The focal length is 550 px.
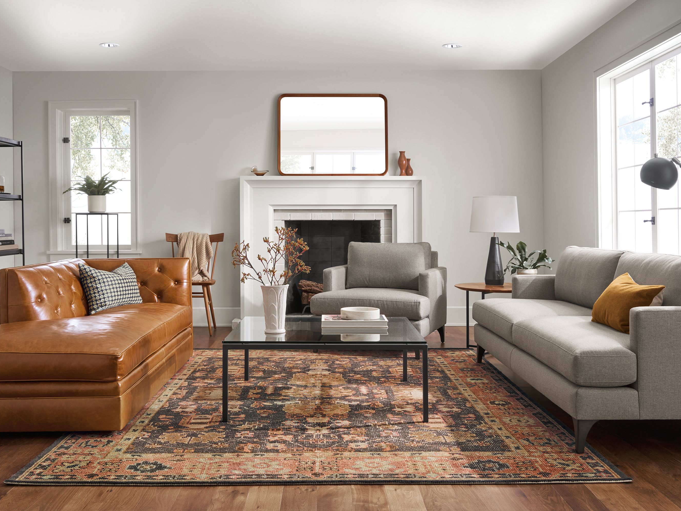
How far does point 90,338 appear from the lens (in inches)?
99.0

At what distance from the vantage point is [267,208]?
5525mm

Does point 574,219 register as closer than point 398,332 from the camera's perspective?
No

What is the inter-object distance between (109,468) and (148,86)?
435cm

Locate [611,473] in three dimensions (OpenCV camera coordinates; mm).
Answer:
(1019, 818, 2047)

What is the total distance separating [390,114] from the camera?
18.1ft

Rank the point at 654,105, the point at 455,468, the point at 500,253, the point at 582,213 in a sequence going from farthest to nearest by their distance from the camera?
the point at 500,253 > the point at 582,213 > the point at 654,105 > the point at 455,468

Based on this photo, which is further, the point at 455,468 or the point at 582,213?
the point at 582,213

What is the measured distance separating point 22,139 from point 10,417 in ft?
13.3

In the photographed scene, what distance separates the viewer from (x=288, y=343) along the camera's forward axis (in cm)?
262

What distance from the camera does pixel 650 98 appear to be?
3877 mm

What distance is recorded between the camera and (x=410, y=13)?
403 cm

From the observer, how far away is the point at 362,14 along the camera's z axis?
13.3 ft

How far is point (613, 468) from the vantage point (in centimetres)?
209

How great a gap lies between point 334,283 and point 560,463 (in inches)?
101

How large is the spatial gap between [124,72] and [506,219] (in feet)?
13.1

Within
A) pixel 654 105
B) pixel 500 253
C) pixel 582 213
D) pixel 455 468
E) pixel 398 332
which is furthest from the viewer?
pixel 500 253

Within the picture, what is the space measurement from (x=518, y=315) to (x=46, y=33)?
4202 millimetres

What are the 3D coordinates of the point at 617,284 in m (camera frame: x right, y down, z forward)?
(1.42, 0.15, 2.81)

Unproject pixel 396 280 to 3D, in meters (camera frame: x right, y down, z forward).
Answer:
(0.47, 0.21, 4.56)

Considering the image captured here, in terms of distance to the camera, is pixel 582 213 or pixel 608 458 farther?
pixel 582 213

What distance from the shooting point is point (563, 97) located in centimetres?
503

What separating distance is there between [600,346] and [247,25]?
345 centimetres
